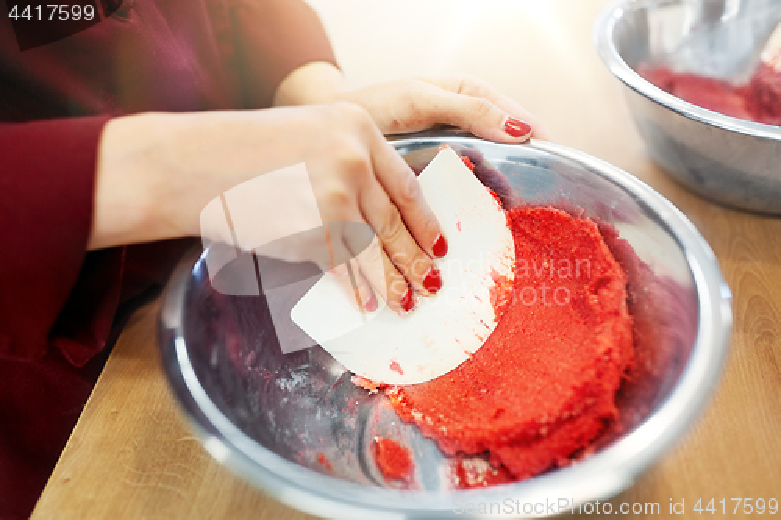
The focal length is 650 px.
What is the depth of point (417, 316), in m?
0.396
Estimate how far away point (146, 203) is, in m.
0.318
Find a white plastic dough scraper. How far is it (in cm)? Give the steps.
Pixel: (435, 314)
Endpoints: (353, 370), (497, 202)
Apparent size = √((497 - 353)² + (370 - 202)²) = 221 px
True size ≈ 13.4 cm
Depth = focal length · true size / apparent size = 650 · 13.4 / 221 = 39.4 cm
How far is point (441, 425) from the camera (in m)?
0.363
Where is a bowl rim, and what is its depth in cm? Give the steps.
Pixel: (444, 502)
Endpoints: (205, 445), (725, 342)
Apparent size = √((725 - 205)² + (445 - 342)²) = 530 px
True size ≈ 22.3 cm
Depth = focal length · true size / apparent size = 650 · 22.3 / 530 = 27.3 cm
